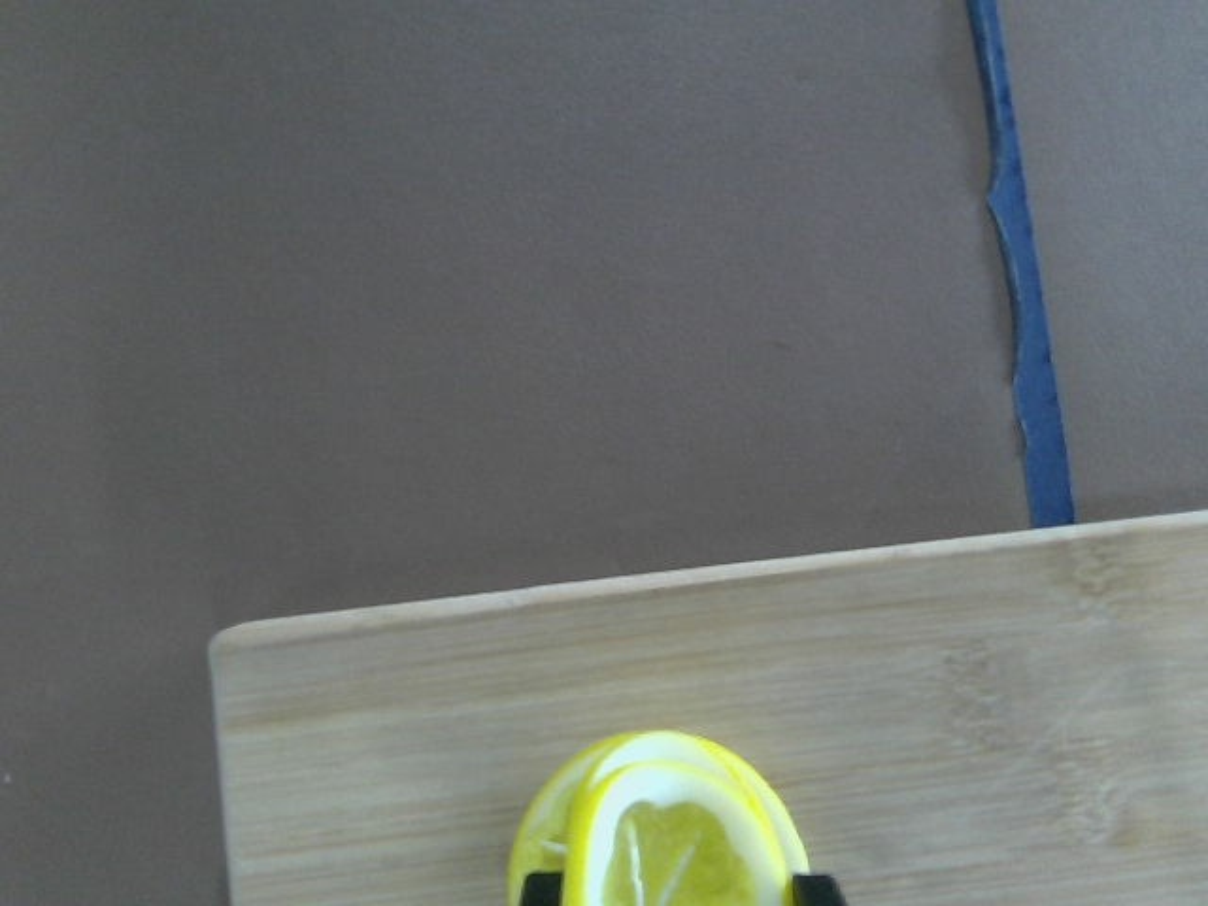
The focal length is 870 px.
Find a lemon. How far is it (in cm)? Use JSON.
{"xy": [663, 840], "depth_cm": 15.0}
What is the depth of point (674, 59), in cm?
20.5
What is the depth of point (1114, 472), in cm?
20.1
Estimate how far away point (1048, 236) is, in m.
0.204
